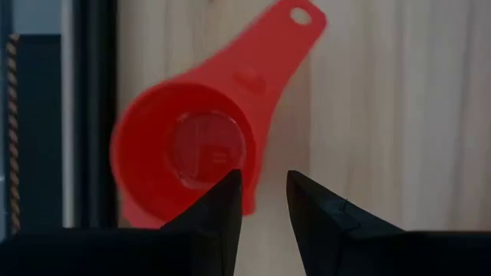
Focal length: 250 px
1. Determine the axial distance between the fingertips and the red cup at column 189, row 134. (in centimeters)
Approx. 5.1 cm
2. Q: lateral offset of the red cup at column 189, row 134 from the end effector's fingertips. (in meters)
Left 0.046 m
